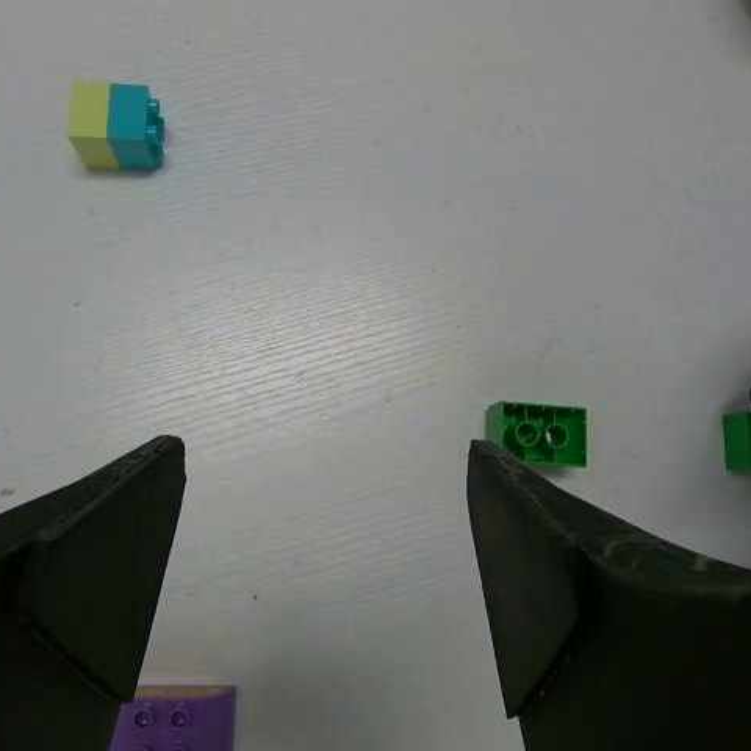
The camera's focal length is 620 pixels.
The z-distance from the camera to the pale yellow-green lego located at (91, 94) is 314 millimeters.
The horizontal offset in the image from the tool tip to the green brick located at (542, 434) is 109 millimeters right.
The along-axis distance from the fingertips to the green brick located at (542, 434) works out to 103 millimeters.
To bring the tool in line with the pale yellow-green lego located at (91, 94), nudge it left.
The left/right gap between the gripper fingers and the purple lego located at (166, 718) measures 76 millimeters left.
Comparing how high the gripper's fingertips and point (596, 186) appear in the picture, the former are lower.
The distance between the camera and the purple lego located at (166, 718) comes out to 277 millimeters.
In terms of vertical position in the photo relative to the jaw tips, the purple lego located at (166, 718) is further down.
